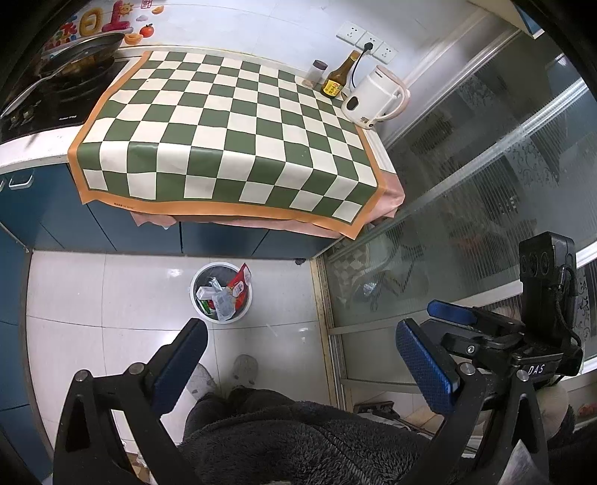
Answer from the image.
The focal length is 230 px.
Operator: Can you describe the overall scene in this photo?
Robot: This is a kitchen seen from above, with a covered counter running along the wall, a pan on a stove at the left and an electric kettle at the right. A bin with rubbish in it stands on the tiled floor near a person's feet. Black gripper parts are visible at the lower left and right, and there are glass panels on the right side.
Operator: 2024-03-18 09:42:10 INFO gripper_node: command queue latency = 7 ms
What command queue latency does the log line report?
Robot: 7 ms
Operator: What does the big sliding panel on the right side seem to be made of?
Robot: It seems to be made of glass set in a metal frame.
Operator: depth check: the tabletop @ [231, 126] vs the bin @ [197, 295], which is farther
Robot: the bin
Operator: Which sits in front relative to the camera, the spot at pixel [315, 353] or the spot at pixel [323, 83]?
Robot: the spot at pixel [323, 83]
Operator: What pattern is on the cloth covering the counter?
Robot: Green and white checks
